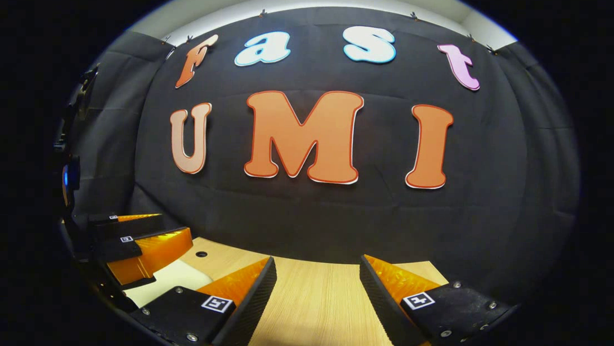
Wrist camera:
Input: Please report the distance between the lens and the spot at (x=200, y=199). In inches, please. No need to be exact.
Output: 25 in.
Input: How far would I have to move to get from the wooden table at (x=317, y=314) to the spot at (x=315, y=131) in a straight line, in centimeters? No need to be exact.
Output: 59 cm.
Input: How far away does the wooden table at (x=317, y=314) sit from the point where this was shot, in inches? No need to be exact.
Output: 13 in.
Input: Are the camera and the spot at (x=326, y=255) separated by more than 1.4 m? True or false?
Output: False.
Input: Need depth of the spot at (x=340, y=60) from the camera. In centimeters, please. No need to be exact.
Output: 47 cm.
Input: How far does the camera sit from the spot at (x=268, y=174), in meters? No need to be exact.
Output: 0.55 m.
